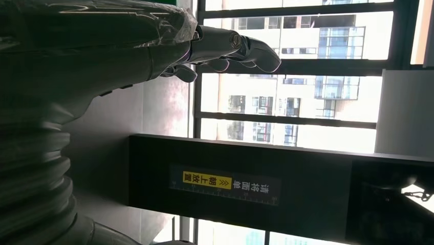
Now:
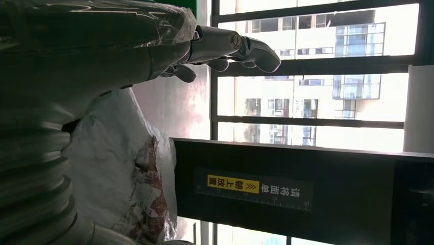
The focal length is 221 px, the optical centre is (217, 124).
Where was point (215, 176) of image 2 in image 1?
[190, 172]
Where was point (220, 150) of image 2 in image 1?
[196, 148]
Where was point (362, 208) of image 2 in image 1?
[324, 203]
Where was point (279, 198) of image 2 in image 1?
[249, 193]
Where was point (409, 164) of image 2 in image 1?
[366, 163]
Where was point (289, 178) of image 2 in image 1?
[260, 175]
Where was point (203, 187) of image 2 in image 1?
[178, 182]
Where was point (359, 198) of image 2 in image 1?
[321, 194]
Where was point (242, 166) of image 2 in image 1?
[216, 163]
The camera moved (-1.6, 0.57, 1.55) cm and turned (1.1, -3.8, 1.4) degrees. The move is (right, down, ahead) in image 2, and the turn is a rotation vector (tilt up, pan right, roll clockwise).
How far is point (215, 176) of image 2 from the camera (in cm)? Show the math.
Same point in image 1: (190, 172)
Lens distortion: small
Without the rotation = (190, 172) rotated by (-1.1, 3.8, -1.4) degrees = (206, 177)
Disparity in x = 206 - 215 = -9 px, too small to triangulate
Estimated depth ~ 38.4 cm
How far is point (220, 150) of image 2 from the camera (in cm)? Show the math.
Same point in image 1: (196, 148)
Lens distortion: small
Without the rotation = (196, 148) rotated by (-1.1, 3.8, -1.4) degrees = (211, 153)
Disparity in x = 211 - 220 = -9 px, too small to triangulate
Estimated depth ~ 37.9 cm
